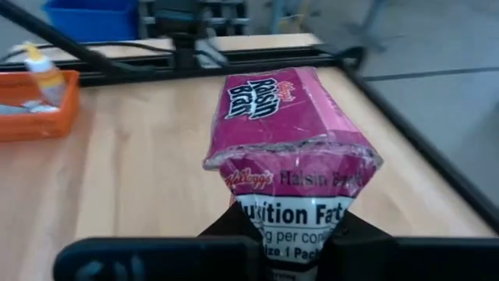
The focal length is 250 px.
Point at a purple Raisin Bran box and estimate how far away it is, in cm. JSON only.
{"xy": [297, 161], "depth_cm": 6.4}
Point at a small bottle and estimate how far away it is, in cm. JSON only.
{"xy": [47, 74], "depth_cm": 38.0}
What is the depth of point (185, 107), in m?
0.47
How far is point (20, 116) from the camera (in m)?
0.35
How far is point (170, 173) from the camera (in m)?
0.37
